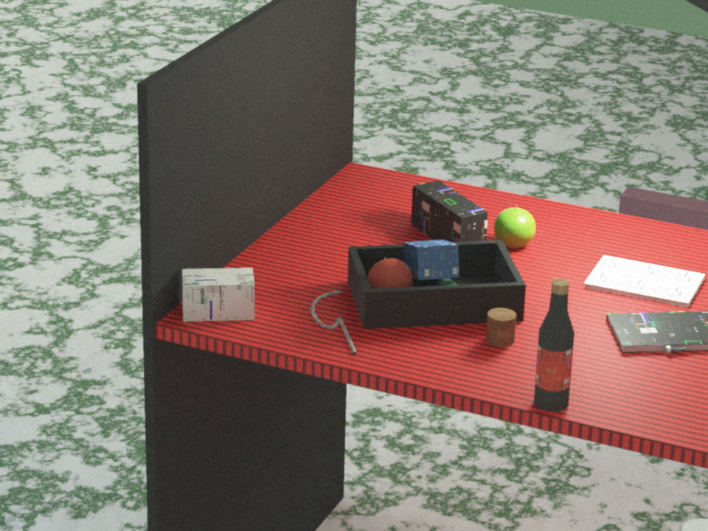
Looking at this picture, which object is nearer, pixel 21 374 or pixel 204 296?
pixel 204 296

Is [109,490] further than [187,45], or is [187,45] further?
[187,45]

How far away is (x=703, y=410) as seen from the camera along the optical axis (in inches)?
131.58

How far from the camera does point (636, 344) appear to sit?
138.78 inches

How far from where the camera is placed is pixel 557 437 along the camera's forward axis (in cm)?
497.7

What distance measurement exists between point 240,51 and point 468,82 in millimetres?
3726

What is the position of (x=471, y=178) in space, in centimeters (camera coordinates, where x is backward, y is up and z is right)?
(-650.4, 28.8, 39.1)

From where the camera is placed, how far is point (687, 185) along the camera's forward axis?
649.8 centimetres

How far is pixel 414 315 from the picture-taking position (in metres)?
3.589

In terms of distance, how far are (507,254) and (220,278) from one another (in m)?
0.552

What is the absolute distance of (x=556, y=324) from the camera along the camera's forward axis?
10.706 feet

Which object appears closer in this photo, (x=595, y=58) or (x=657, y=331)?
(x=657, y=331)

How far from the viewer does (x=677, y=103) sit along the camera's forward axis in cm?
720.0

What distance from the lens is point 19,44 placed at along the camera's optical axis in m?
7.613

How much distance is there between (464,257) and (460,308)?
0.193 metres

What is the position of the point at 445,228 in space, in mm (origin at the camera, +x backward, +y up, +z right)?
(-3895, 74, 183)

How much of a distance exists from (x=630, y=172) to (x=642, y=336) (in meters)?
3.089
